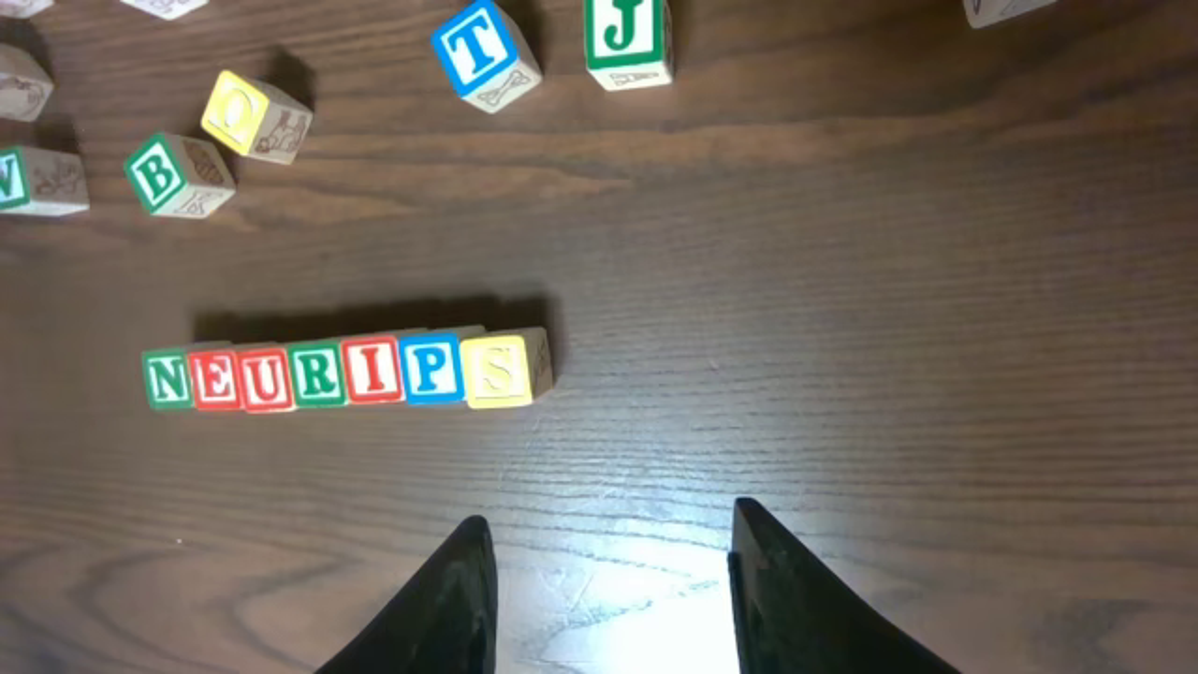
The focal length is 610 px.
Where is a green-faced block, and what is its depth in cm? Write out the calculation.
Position in the image: (319, 375)
Opposite edges: (313, 343), (322, 406)
Size in the image = √((322 - 313)² + (406 - 343)²) = 64 px
Real size ≈ 3.0 cm
Depth = focal length × real size / size in the image = 610 × 3.0 / 64 = 28.6 cm
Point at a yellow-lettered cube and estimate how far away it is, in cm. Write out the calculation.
Position in the image: (506, 356)
Opposite edges: (464, 375), (550, 363)
Size in the image = √((550 - 464)² + (375 - 363)²) = 87 px
Real size ≈ 3.8 cm
Depth = focal length × real size / size in the image = 610 × 3.8 / 87 = 26.6 cm
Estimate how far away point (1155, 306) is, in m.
0.22
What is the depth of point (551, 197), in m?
0.28
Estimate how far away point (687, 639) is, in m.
0.28
